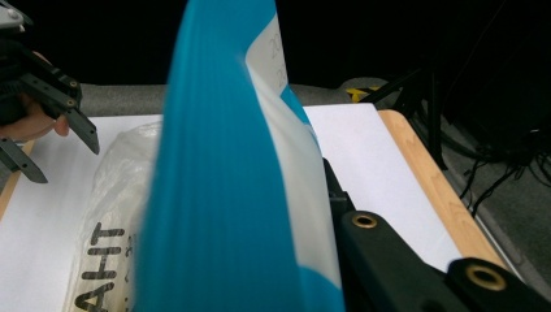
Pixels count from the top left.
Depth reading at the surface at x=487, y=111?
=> 130.7 cm
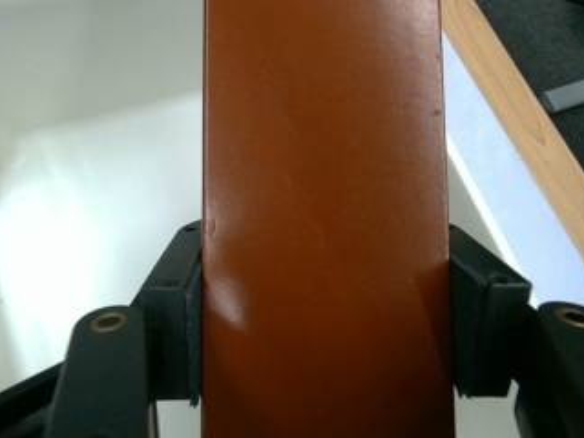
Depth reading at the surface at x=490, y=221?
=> 14.6 cm
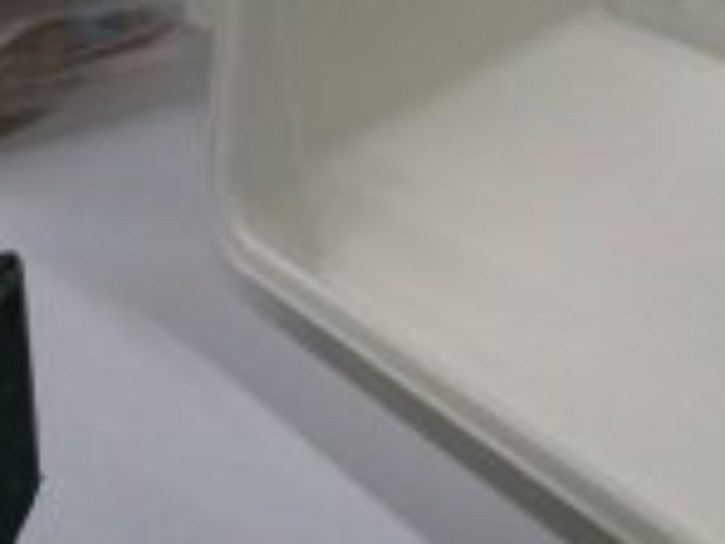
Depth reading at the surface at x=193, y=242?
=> 26.3 cm
